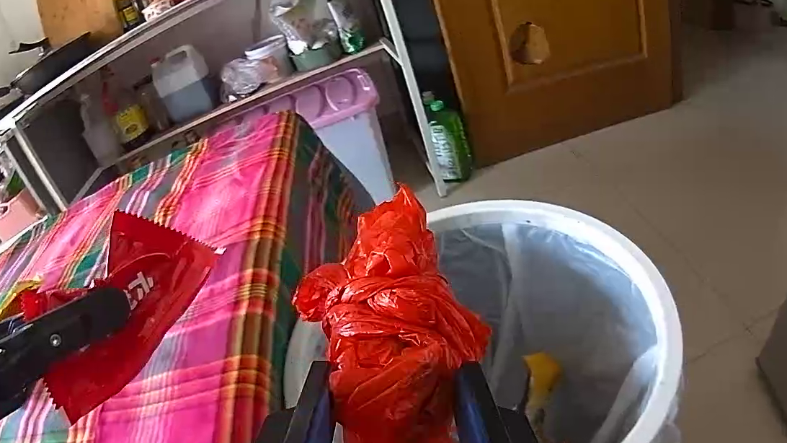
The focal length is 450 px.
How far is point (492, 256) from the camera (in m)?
0.350
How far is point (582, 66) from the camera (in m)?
1.099
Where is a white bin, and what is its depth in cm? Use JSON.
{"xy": [568, 289], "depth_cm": 32.2}
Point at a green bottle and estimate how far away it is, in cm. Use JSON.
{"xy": [448, 136], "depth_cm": 112.5}
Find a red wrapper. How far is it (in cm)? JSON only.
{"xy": [160, 266], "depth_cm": 17.2}
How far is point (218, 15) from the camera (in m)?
1.155
